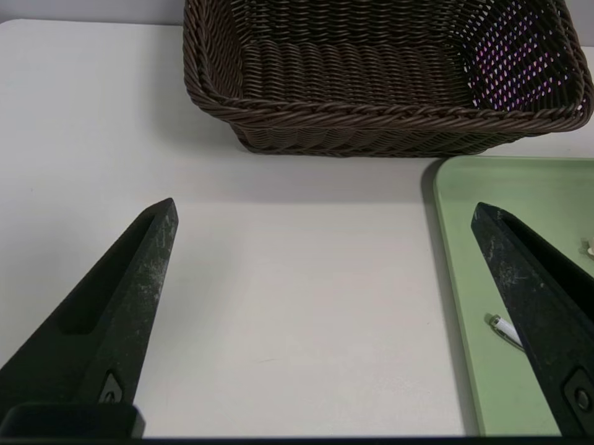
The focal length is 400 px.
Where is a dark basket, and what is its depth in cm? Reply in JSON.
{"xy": [335, 78], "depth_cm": 38.8}
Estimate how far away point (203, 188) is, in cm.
34.3
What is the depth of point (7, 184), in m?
0.330
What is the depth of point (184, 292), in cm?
30.4
